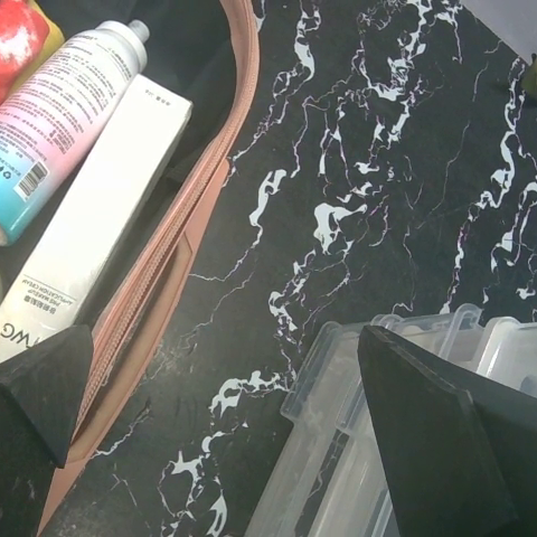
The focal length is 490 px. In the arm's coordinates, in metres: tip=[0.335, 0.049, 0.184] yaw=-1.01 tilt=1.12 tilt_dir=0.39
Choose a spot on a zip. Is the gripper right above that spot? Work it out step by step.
Zip: pixel (119, 324)
Spot straight below the gripper: (159, 352)
Offset right in the picture ≈ -0.023 m
Offset up in the picture ≈ 0.010 m
Picture right, in the arm's axes = (cos(yaw), sin(yaw)) = (cos(-1.01), sin(-1.01)) = (0.532, -0.847)
Picture up, in the arm's axes = (-sin(yaw), cos(yaw)) = (0.847, 0.532)
Move = offset right × picture right + offset up × picture up = -0.023 × (0.532, -0.847) + 0.010 × (0.847, 0.532) = (-0.004, 0.025) m
Target = tip + move = (0.335, 0.049) + (-0.004, 0.025) = (0.331, 0.074) m
Length of the move = √((-0.004)² + 0.025²) = 0.025 m
Lined up (within 0.02 m)? 0.025 ≥ 0.02, so no
